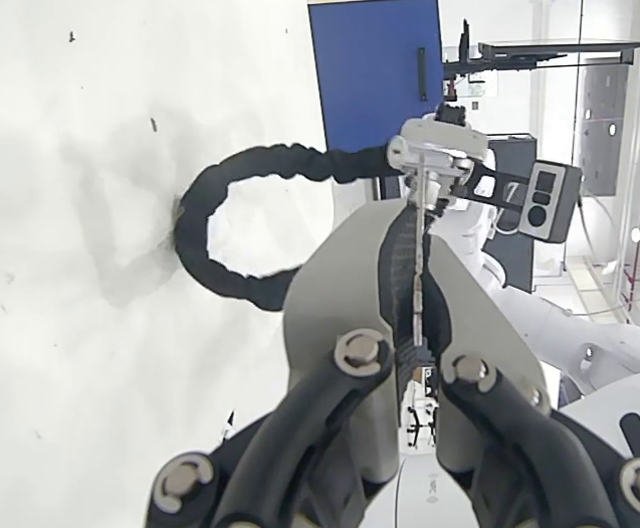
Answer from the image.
Given 0.21 metres, is the spot at (171, 86) nearer the camera than that? (yes/no) Answer: no
Estimate how far from the lens the spot at (427, 85) is. In m, please. Answer: 1.24 metres
Checking: how far is the spot at (629, 294) from the spot at (138, 470)? In m, please. Answer: 7.52 metres
What's the distance from my viewpoint to the spot at (356, 508)? In m, please. Answer: 0.09 metres
